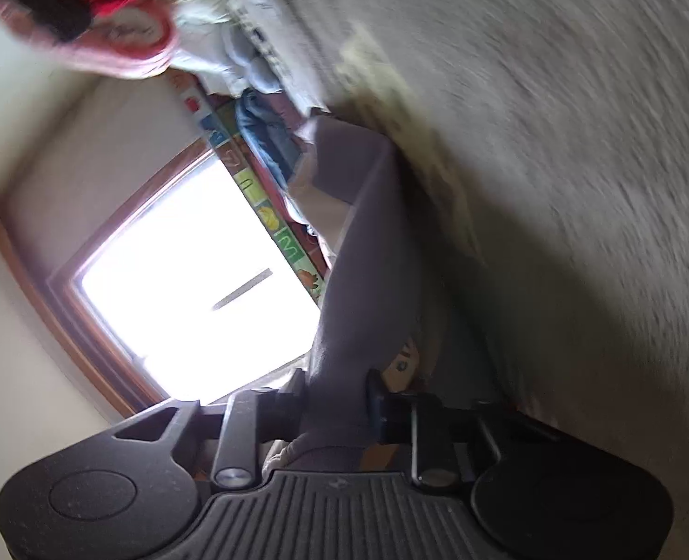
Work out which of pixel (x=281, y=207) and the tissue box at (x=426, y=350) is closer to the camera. I can't answer that: there isn't a tissue box in the photo.
What distance separates pixel (x=273, y=333) from the camera? 1.94m
camera to pixel (x=242, y=337) distance pls 1.94m
Locate any garment and estimate the distance from the camera (metres). (x=367, y=261), 0.15m
